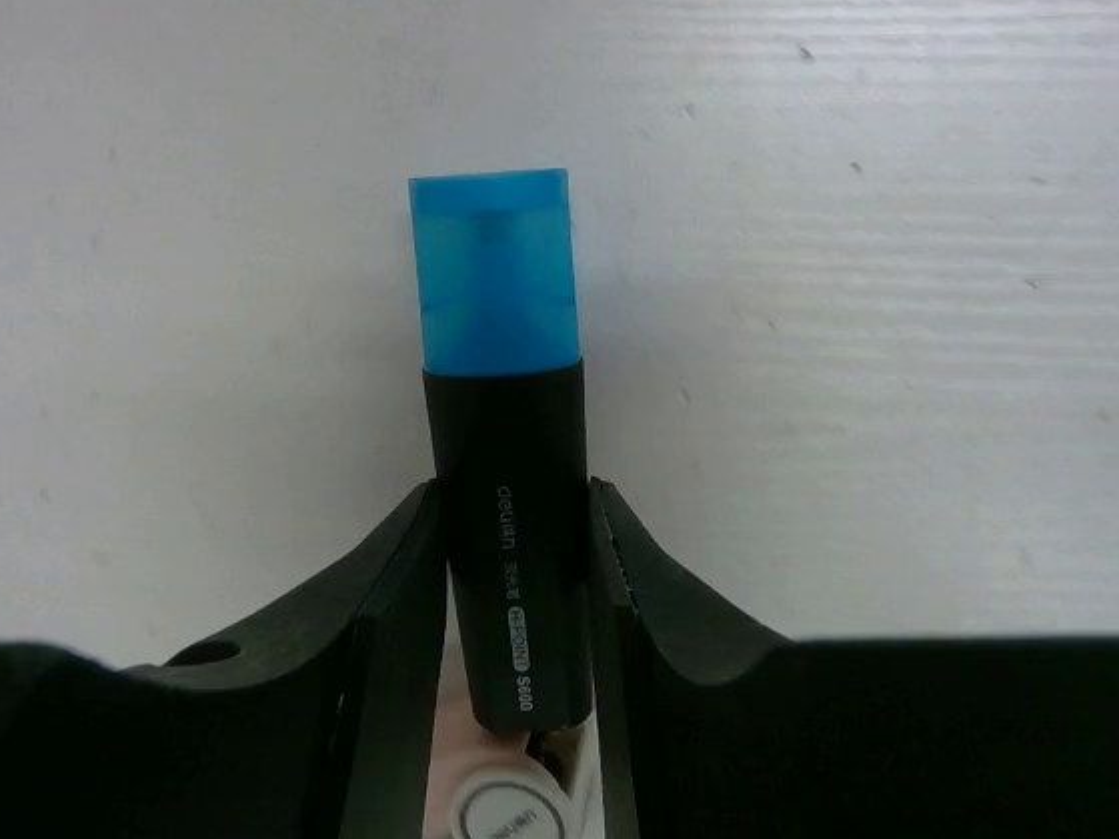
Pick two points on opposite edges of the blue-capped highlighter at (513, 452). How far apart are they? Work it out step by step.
True size ≈ 2.6 cm
Edge pixels: (434, 459), (586, 447)
Size in the image = √((586 − 434)² + (459 − 447)²) = 152 px
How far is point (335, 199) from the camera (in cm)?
15.2
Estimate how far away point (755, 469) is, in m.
0.152
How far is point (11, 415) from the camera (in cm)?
17.5
